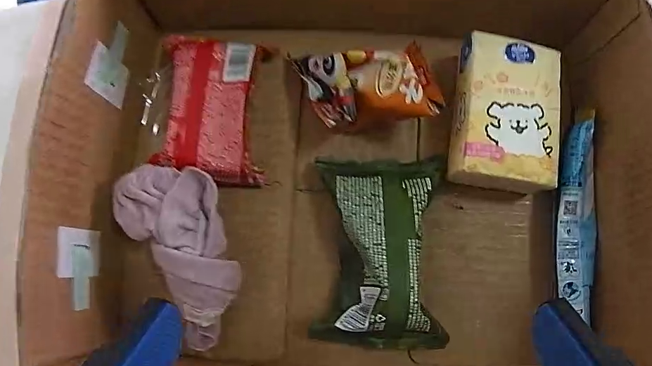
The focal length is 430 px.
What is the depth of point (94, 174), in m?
0.237
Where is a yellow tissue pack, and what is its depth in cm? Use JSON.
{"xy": [506, 111], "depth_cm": 24.5}
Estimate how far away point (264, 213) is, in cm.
28.0
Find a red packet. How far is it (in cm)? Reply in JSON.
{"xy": [212, 76], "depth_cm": 26.5}
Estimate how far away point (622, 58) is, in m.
0.232
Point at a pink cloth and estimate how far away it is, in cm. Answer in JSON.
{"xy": [166, 206], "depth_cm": 22.9}
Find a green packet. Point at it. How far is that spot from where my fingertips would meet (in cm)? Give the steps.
Where the fingertips would meet: pixel (354, 286), depth: about 13.1 cm
Green packet: pixel (380, 196), depth: about 25.0 cm
Ahead = object depth - fingertip depth = 25.0 - 13.1 = 11.9 cm
Right of the fingertips: about 1.5 cm
Down from the fingertips: about -2.2 cm
Distance = sqrt(ahead^2 + right^2 + down^2) = sqrt(11.9^2 + 1.5^2 + (-2.2)^2) = 12.2 cm
